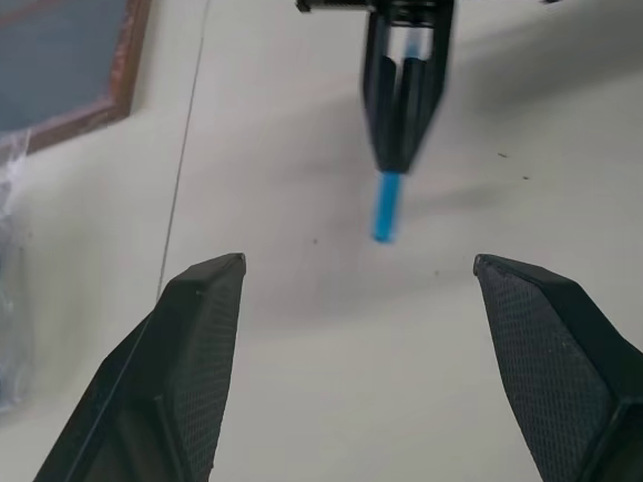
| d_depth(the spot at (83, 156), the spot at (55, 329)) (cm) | 8.6 |
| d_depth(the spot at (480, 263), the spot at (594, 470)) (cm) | 4.1 |
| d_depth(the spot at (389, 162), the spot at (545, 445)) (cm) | 11.8 |
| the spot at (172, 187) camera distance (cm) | 30.3 |
